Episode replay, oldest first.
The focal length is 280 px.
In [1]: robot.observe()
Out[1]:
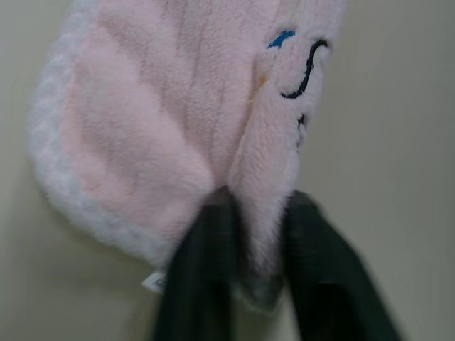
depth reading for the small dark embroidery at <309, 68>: 9 cm
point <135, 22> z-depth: 11 cm
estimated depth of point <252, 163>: 8 cm
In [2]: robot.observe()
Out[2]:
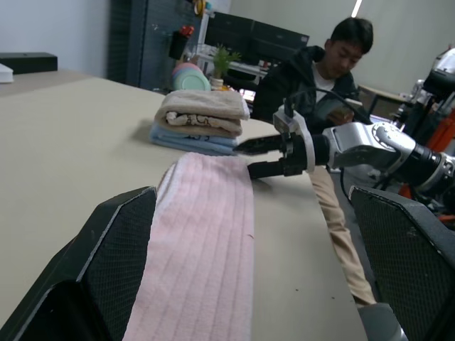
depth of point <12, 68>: 64 cm
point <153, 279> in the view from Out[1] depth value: 9 cm
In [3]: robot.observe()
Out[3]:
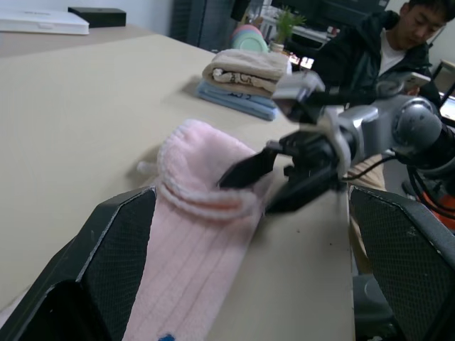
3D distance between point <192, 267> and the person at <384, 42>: 134 cm
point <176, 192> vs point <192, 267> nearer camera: Point <192, 267>
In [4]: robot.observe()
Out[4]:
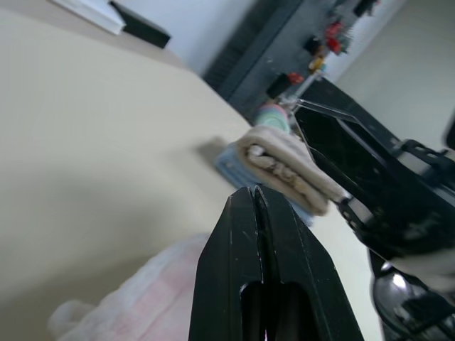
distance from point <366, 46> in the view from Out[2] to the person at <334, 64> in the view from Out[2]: 14 cm
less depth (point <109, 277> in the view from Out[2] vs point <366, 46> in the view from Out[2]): Point <109, 277> in the view from Out[2]
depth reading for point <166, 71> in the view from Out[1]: 11 cm
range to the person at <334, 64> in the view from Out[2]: 122 cm
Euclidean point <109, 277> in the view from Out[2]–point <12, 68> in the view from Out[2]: 78 cm
